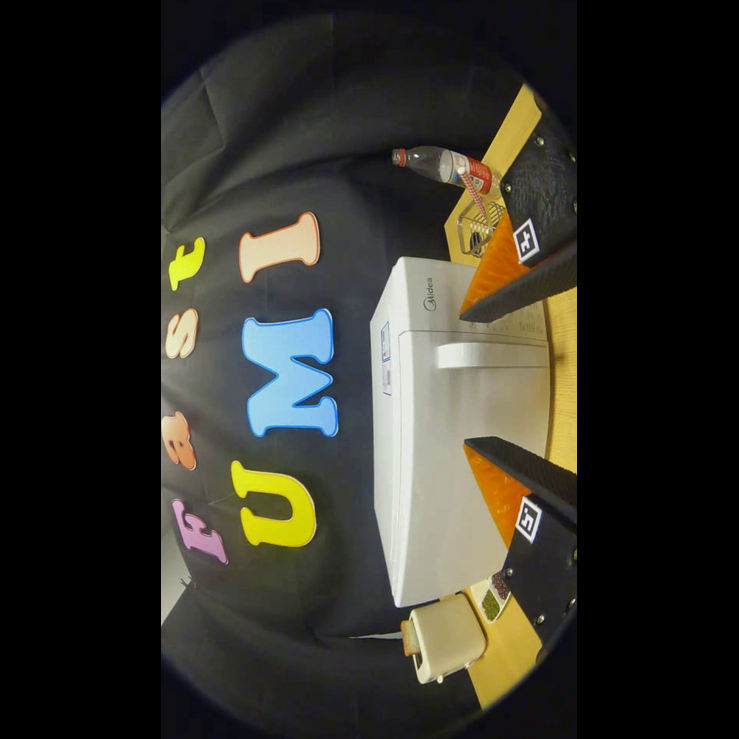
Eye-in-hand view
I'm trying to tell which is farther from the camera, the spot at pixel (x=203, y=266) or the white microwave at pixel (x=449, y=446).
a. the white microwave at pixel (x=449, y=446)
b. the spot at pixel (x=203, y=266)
b. the spot at pixel (x=203, y=266)
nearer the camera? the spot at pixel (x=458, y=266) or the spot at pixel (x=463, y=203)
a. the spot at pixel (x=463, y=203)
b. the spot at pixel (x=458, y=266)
b. the spot at pixel (x=458, y=266)
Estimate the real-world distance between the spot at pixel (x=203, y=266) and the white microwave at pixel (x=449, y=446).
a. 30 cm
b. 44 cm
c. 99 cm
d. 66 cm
c. 99 cm
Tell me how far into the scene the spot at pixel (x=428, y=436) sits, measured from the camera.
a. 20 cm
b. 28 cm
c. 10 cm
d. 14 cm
a. 20 cm
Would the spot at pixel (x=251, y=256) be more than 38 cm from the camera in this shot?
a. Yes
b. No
a. Yes
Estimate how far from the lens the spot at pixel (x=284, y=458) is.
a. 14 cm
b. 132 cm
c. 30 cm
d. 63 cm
d. 63 cm
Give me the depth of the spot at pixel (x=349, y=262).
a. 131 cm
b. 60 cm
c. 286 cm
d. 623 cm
b. 60 cm
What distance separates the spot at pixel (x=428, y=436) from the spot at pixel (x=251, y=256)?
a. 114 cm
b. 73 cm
b. 73 cm
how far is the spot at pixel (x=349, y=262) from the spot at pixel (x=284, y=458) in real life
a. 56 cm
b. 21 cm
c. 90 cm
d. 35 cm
a. 56 cm
